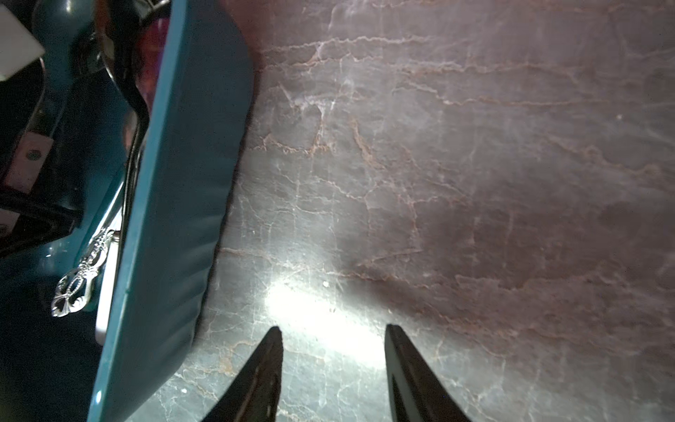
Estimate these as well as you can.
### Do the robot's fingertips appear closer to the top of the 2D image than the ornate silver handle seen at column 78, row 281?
no

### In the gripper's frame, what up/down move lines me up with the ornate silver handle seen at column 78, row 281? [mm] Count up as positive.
-31

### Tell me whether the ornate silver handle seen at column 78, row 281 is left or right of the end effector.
left

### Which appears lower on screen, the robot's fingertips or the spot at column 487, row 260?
the robot's fingertips

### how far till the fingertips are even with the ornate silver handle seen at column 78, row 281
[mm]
63

